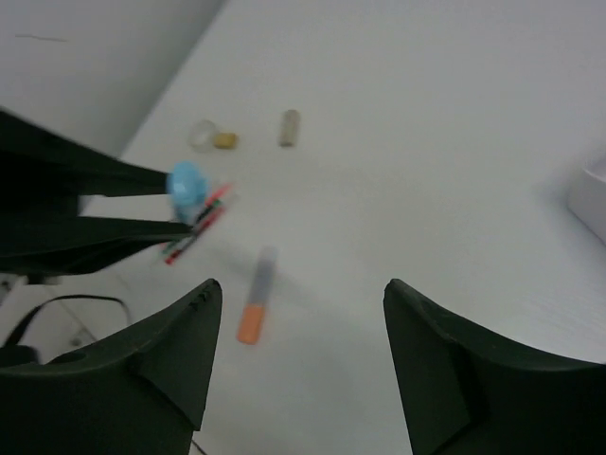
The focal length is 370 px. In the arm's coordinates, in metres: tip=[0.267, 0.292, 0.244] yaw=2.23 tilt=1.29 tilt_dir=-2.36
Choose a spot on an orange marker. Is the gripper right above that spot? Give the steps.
Orange marker: at (251, 322)
Spot straight below the gripper: (404, 352)
Error right in the image ≈ -0.166 m
Error up in the image ≈ 0.040 m
Image right, in the arm's axes = (cos(yaw), sin(yaw)) = (cos(2.23), sin(2.23)) = (-0.612, 0.790)
Image up, in the arm's axes = (-sin(yaw), cos(yaw)) = (-0.790, -0.612)
Move = error right × image right + error up × image up = -0.166 × (-0.612, 0.790) + 0.040 × (-0.790, -0.612) = (0.070, -0.156) m
New position = tip + move = (0.267, 0.292) + (0.070, -0.156) = (0.337, 0.136) m
Length of the move = √(0.070² + (-0.156)²) = 0.171 m
Lined up (within 0.02 m)? 0.171 ≥ 0.02, so no
